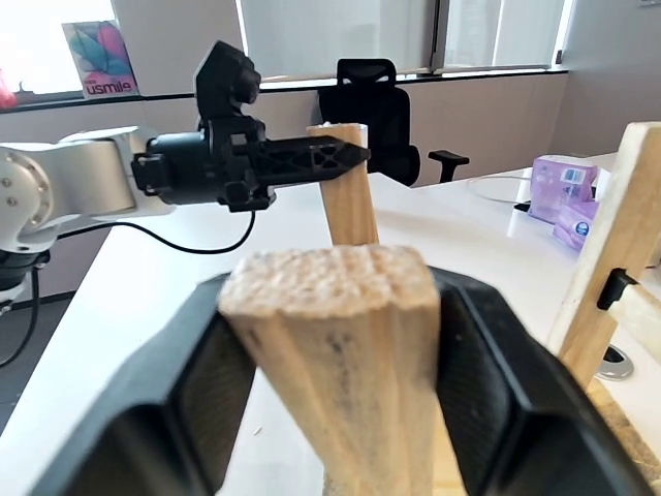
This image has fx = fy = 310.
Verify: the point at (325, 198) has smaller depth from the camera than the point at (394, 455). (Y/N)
N.

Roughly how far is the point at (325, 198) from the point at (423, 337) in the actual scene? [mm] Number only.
171

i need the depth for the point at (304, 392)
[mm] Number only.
76

